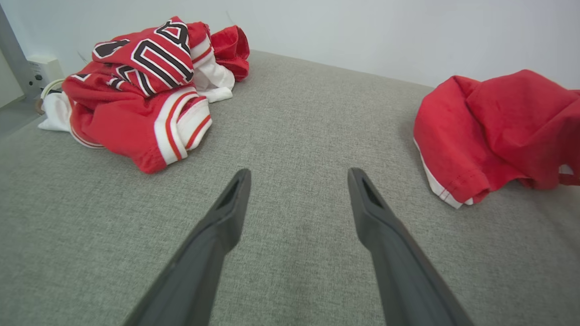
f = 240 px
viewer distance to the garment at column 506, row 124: 20.2 cm
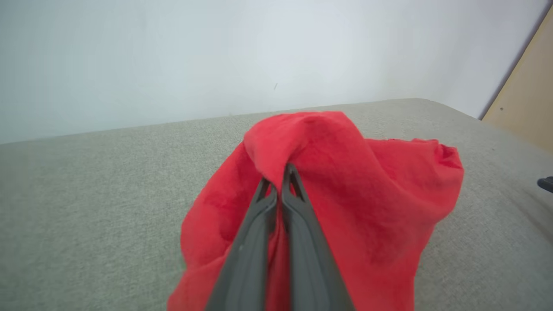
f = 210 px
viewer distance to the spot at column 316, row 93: 57.9 cm
